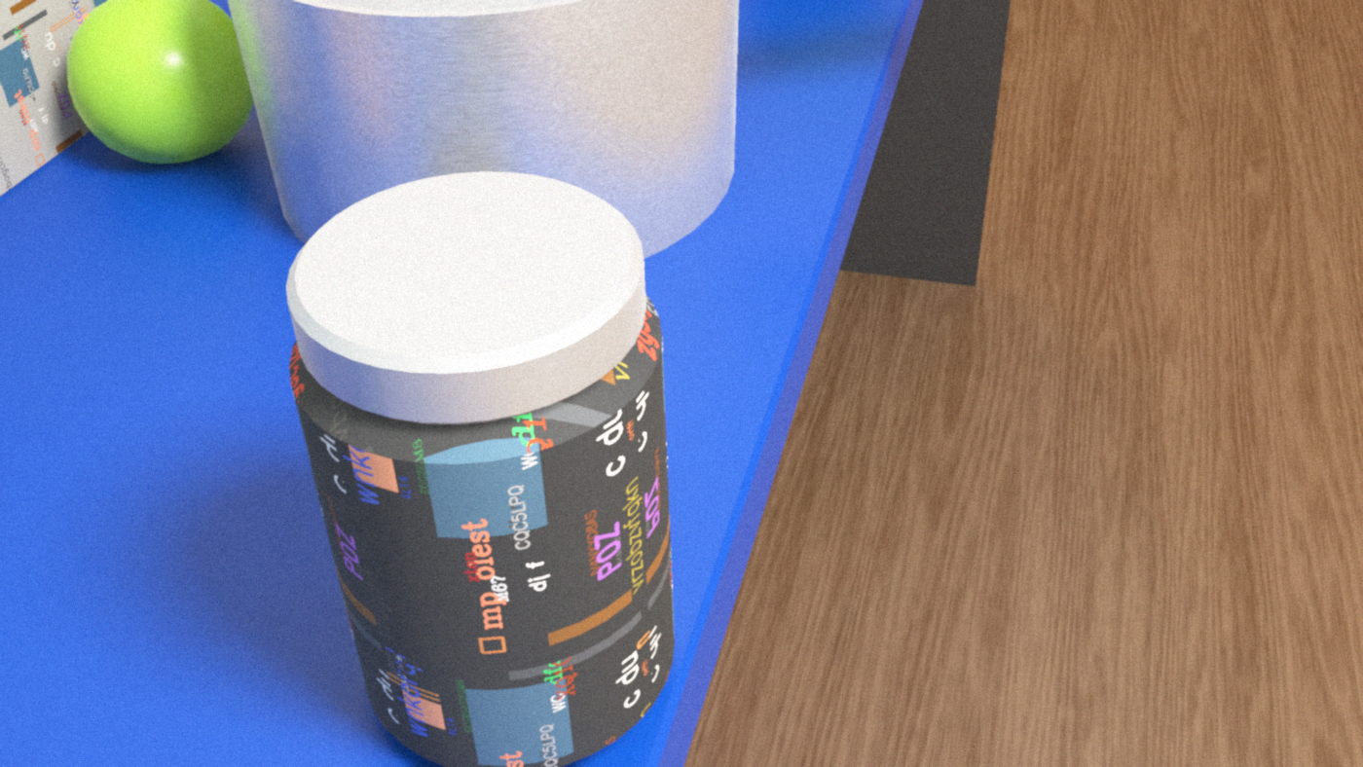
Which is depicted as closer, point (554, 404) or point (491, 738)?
point (554, 404)

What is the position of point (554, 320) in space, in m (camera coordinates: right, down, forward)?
(-0.022, -0.011, 0.252)

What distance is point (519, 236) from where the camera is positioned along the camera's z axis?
27.4 centimetres

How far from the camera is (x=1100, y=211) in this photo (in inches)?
85.10

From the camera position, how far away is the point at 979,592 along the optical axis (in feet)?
5.11

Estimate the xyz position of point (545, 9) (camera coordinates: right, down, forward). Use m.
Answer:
(-0.038, -0.105, 0.405)

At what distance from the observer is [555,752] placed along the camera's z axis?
1.003 ft

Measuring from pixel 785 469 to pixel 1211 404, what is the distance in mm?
549

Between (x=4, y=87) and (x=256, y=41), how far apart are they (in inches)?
5.11

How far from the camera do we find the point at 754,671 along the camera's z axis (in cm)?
148.0

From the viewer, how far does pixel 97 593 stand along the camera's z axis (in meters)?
0.36

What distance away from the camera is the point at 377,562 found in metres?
0.28

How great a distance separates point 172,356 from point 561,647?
209 mm

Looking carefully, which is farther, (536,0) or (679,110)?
(536,0)

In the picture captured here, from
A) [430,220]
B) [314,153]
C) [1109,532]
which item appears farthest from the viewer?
[1109,532]

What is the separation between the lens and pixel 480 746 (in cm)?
30.2

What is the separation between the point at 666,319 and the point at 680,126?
0.06m
